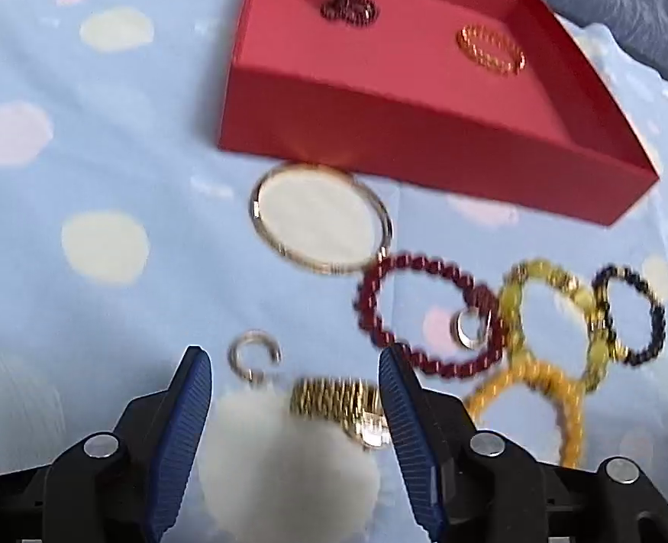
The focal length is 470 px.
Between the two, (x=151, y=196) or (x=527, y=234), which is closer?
(x=151, y=196)

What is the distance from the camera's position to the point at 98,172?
174mm

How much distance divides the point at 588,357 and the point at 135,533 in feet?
0.683

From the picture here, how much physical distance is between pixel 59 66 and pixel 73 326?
0.481ft

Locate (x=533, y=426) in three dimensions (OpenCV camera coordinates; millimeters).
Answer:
(83, 65, 176)

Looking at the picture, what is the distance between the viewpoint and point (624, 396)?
19.8 centimetres

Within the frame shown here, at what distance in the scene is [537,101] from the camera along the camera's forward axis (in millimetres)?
311

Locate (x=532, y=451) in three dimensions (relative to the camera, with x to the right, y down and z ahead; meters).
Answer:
(0.082, 0.074, 0.170)

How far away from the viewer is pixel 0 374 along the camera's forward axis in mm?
123

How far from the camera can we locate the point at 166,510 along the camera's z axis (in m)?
0.075

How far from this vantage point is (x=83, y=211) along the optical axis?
0.533ft

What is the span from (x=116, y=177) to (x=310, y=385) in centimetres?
11.3

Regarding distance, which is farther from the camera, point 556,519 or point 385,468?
point 385,468

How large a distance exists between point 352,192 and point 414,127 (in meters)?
0.041

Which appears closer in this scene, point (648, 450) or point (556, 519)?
point (556, 519)

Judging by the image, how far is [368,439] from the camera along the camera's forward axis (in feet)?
0.504

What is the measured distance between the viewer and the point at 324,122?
0.185 metres
